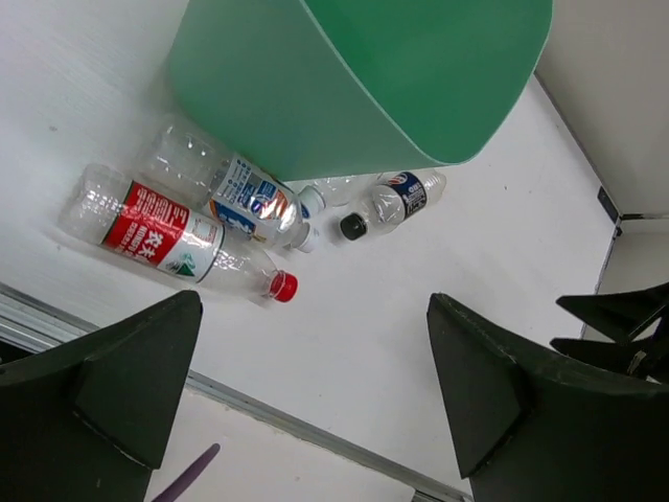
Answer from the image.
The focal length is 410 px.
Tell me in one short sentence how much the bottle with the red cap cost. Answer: The photo can't show what that bottle cost.
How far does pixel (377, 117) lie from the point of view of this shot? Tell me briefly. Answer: About 8.9 inches.
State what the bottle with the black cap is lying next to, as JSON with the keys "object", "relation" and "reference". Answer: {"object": "bottle with the black cap", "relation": "next to", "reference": "green bin"}
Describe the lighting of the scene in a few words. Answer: Fairly bright, with soft shadows
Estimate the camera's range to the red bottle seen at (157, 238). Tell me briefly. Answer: Depth: 13.8 inches.
